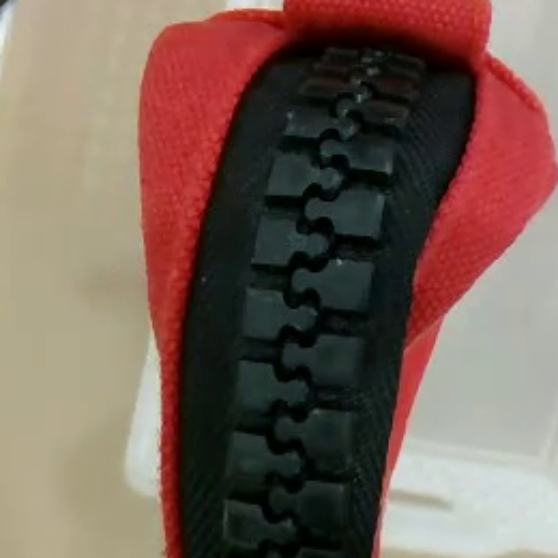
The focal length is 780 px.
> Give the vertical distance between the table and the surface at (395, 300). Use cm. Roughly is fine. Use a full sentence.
Relative to the table, the height of the surface at (395, 300) is 27 cm.
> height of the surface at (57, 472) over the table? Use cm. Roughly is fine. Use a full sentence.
Relative to the table, the height of the surface at (57, 472) is 0 cm.
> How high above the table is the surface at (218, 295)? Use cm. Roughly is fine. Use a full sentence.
Measured up from the table, the surface at (218, 295) is at 26 cm.
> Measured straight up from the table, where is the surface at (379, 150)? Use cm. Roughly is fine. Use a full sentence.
Relative to the table, the height of the surface at (379, 150) is 26 cm.
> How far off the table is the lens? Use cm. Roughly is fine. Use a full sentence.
The camera is 34 cm above the table.
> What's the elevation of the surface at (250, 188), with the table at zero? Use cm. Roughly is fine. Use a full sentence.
Relative to the table, the height of the surface at (250, 188) is 26 cm.
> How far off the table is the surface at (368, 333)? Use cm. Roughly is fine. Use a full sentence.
Measured up from the table, the surface at (368, 333) is at 27 cm.
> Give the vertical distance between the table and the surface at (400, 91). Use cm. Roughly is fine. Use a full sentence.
Measured up from the table, the surface at (400, 91) is at 25 cm.
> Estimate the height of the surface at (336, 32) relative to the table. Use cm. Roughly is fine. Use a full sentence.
Relative to the table, the height of the surface at (336, 32) is 24 cm.
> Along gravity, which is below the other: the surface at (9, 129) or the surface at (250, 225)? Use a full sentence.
The one that's lower is the surface at (9, 129).
